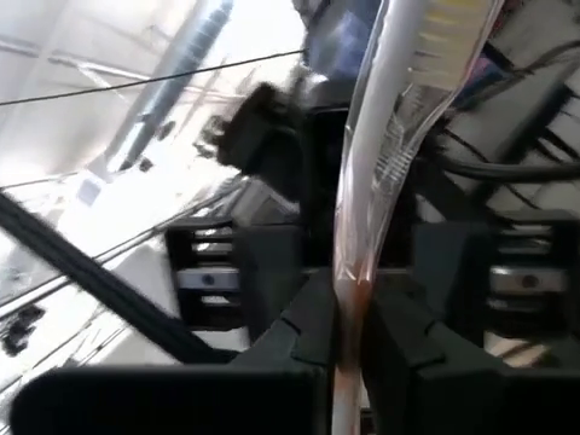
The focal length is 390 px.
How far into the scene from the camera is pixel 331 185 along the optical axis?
190mm

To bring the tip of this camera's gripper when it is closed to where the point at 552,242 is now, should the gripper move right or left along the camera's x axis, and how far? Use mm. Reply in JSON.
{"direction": "right", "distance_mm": 97}

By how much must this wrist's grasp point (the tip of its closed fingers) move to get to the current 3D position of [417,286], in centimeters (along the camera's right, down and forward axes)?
(3.4, 0.8, 4.3)

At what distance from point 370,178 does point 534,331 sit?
0.130 m

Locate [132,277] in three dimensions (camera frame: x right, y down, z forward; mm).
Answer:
(-1634, 623, 4155)

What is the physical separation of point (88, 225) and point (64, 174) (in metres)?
0.517

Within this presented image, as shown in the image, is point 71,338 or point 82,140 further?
point 71,338

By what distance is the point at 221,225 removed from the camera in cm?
19.4

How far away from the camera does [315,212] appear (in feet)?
0.623

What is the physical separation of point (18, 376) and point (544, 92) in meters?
5.669

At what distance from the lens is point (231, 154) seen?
255 millimetres

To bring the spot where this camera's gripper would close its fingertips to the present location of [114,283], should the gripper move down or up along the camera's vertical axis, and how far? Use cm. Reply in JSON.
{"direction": "down", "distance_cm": 6.8}

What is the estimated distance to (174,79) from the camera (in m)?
3.501

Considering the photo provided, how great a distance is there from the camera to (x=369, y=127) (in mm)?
87

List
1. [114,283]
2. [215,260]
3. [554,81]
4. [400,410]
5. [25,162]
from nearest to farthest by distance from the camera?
1. [400,410]
2. [215,260]
3. [114,283]
4. [554,81]
5. [25,162]

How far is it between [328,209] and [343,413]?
108 millimetres

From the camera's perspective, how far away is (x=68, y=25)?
2.694 metres

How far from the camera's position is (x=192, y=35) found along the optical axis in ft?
11.395

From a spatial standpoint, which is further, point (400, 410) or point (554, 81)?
point (554, 81)

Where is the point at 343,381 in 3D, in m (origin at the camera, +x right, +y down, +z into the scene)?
(0.013, 0.039, 0.093)

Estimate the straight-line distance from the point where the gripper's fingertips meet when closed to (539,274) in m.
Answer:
0.103

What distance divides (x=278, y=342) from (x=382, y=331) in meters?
0.022

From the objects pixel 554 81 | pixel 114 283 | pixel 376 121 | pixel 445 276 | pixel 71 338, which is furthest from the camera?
pixel 71 338

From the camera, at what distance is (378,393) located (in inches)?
3.08

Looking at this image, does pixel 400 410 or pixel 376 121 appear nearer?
pixel 400 410

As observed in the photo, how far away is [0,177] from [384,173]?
12.071ft

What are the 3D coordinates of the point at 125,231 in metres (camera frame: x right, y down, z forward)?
(-1.702, 0.144, 4.143)
